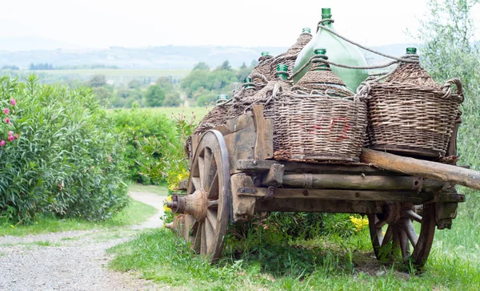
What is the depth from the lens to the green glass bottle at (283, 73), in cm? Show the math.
Edge pixels: (282, 63), (282, 80)
True size across the line of sight ≈ 14.5 cm
Apparent size = 80 - 63 = 17 px
Focal length ≈ 580 px
Distance from the camera = focal length × true size / apparent size = 580 × 14.5 / 17 = 494.7 cm
